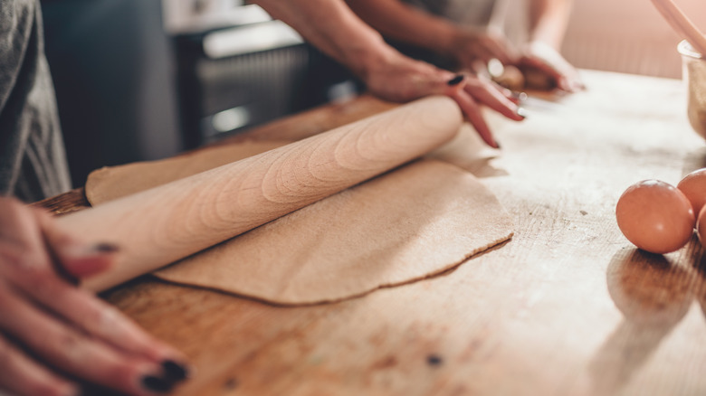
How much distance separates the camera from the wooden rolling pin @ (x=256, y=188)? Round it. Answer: 43 centimetres
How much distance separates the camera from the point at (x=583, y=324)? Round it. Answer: 36 centimetres
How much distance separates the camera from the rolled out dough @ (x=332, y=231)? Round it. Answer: 45 centimetres
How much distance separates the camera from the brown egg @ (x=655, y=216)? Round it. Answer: 41 centimetres
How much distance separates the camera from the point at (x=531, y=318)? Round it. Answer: 37 centimetres
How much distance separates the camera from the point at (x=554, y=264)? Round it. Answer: 42 centimetres
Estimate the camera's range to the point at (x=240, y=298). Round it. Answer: 38 centimetres
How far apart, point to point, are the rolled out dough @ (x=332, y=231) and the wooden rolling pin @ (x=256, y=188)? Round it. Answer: 6 centimetres
